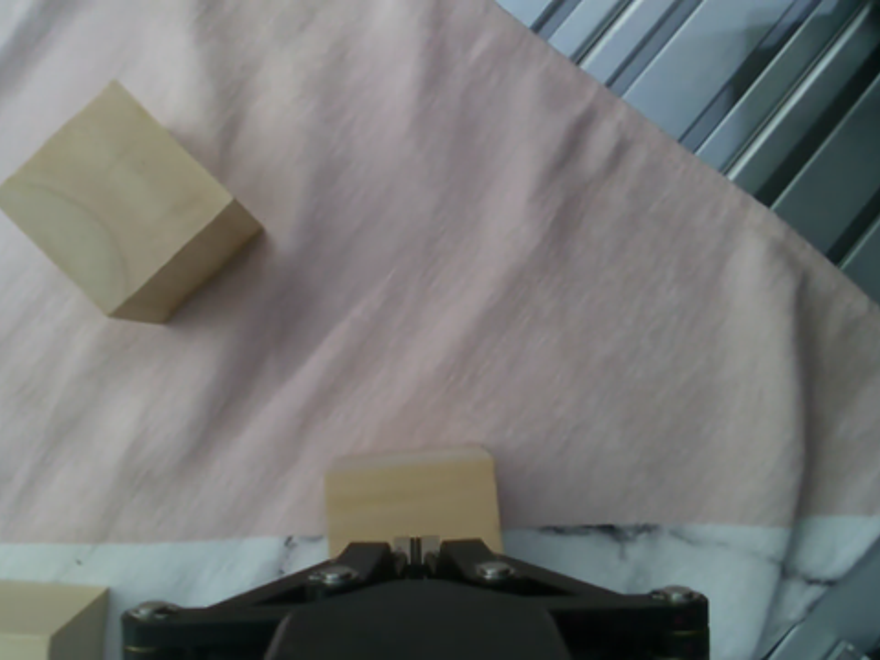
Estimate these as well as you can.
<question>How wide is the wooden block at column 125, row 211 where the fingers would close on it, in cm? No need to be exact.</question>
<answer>8</answer>
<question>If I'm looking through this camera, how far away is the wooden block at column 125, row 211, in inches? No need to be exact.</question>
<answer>11</answer>
